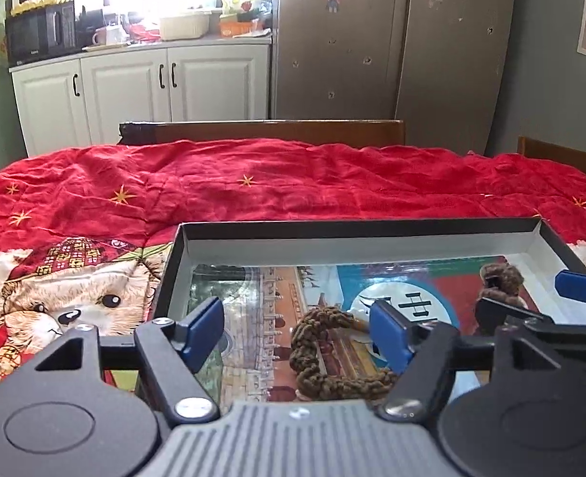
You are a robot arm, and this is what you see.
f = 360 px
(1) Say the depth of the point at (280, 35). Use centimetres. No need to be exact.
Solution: 106 cm
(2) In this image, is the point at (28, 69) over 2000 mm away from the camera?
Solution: no
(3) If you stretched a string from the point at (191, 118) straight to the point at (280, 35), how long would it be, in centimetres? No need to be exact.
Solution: 66 cm
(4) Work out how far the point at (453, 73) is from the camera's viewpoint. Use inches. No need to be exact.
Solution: 45 in
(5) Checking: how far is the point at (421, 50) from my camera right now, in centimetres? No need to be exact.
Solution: 110 cm
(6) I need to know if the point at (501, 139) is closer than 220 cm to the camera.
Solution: yes
